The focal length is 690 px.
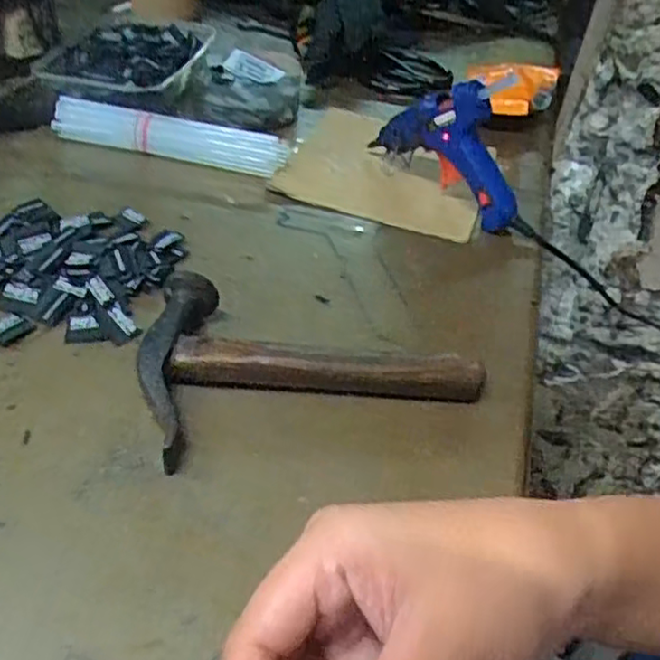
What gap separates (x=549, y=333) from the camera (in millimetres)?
630

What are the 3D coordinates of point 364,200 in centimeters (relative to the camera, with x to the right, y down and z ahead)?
(2.7, -10.1, 53.7)

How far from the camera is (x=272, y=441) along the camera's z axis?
1.164 ft

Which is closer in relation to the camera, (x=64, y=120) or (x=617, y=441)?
(x=64, y=120)

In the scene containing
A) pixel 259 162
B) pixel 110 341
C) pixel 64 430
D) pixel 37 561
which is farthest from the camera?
pixel 259 162

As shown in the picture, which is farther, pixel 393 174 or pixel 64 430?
pixel 393 174

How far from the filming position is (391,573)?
0.19 metres

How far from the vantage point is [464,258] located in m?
0.50

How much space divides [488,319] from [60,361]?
260 mm

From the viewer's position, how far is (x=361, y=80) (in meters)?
0.74

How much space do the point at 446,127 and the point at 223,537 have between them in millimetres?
345

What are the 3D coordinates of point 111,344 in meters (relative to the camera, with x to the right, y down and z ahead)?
(-0.126, 0.008, 0.398)

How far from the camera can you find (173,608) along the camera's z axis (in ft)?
0.93

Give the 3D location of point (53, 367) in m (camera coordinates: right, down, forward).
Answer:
(-0.153, 0.021, 0.381)

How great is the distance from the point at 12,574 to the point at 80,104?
0.40 metres

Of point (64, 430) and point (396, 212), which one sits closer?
point (64, 430)

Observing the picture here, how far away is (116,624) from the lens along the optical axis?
278mm

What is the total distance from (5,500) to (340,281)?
242 mm

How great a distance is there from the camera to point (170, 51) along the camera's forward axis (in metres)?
0.67

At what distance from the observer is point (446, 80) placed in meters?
0.75

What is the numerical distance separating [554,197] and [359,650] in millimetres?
496

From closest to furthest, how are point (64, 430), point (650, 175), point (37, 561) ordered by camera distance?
point (37, 561) → point (64, 430) → point (650, 175)

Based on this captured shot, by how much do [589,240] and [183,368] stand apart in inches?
14.94
